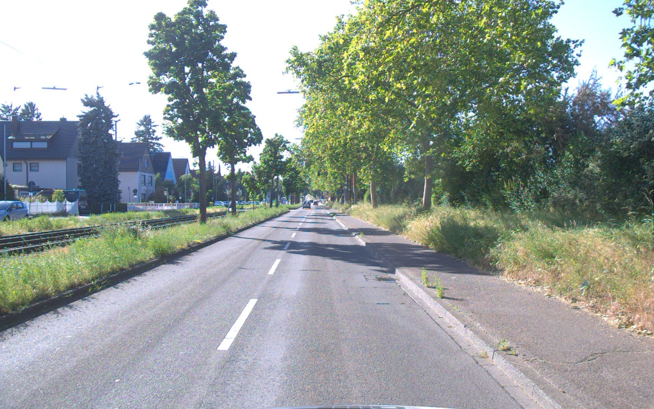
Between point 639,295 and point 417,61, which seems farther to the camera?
point 417,61

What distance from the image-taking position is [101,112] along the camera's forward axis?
67123 millimetres

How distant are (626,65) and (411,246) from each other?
7.98m

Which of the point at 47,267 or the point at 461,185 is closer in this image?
the point at 47,267

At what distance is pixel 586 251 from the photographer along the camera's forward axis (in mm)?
8386

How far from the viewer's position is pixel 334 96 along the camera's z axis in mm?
24272

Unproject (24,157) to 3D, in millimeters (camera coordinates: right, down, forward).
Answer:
(-37447, -5015, 66850)

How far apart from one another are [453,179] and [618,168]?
21024 millimetres

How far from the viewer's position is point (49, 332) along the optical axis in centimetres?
648

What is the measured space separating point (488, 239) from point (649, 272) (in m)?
5.23

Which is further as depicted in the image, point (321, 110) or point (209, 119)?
point (209, 119)

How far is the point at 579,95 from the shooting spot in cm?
2486

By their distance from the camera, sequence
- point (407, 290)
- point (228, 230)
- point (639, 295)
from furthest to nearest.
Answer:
point (228, 230) > point (407, 290) > point (639, 295)

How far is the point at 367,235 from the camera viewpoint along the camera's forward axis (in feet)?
74.1

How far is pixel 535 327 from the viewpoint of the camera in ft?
20.5

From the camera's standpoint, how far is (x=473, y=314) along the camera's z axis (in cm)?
707

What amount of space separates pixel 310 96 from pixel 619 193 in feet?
40.4

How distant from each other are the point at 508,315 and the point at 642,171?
46.0ft

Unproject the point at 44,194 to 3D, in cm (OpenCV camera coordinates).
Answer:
(-3008, -64, 5737)

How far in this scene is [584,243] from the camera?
8.15m

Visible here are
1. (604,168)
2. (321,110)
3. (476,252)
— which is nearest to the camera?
(476,252)

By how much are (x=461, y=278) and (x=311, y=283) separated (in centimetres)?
278

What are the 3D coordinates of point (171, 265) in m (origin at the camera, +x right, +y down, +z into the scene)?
(-3.79, 1.44, 12.94)
